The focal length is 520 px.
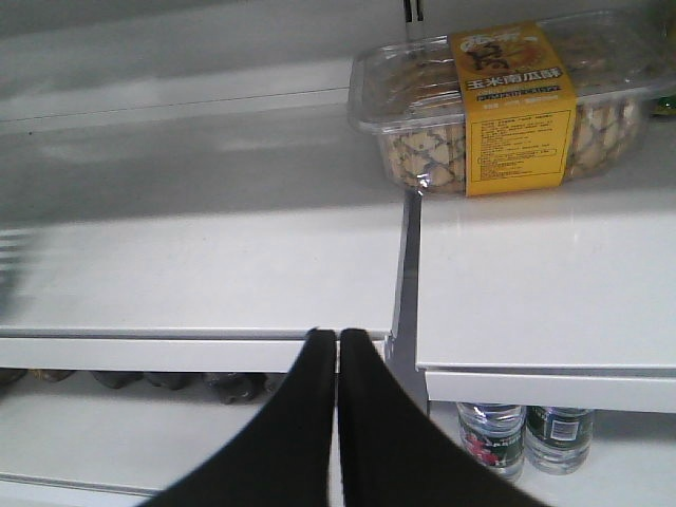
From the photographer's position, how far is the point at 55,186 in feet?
1.93

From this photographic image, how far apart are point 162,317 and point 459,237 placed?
0.23m

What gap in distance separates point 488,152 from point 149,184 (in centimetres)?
35.1

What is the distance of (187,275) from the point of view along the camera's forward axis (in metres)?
0.42

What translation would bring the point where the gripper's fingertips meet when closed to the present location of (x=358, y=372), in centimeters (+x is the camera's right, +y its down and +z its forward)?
(0.3, -0.6, -2.6)

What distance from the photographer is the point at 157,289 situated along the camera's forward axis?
41.4 centimetres

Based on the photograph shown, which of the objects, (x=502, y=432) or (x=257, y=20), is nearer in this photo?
(x=502, y=432)

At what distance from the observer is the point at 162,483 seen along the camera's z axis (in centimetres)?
58.4

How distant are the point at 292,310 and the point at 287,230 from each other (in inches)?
3.60

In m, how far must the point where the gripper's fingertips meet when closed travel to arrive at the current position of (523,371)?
0.22

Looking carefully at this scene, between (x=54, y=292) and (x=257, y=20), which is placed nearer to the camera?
(x=54, y=292)

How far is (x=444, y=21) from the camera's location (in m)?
0.54

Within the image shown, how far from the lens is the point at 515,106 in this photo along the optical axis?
13.92 inches

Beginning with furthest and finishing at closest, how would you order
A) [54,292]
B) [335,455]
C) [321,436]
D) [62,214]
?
[62,214] → [54,292] → [335,455] → [321,436]

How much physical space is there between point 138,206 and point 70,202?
0.09 m

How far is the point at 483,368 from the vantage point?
30.6 cm

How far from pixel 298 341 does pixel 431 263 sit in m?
0.11

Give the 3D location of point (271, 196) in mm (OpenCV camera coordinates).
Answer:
(-64, -39, 482)

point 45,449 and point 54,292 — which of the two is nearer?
point 54,292

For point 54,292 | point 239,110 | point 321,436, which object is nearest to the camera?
point 321,436

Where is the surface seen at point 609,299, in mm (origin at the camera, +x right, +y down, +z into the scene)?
(164, 37, 320)

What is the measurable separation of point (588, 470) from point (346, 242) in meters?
0.34

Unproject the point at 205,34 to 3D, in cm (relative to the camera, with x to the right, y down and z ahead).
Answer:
(-15.3, -23.3, 59.1)

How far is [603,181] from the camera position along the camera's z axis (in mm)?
400

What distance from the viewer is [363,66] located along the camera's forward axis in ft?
1.54

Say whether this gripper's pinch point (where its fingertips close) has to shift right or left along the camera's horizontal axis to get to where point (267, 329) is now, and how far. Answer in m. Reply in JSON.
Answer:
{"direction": "left", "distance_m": 0.051}

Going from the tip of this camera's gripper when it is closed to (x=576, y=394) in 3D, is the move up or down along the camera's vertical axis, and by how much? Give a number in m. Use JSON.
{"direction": "down", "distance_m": 0.059}
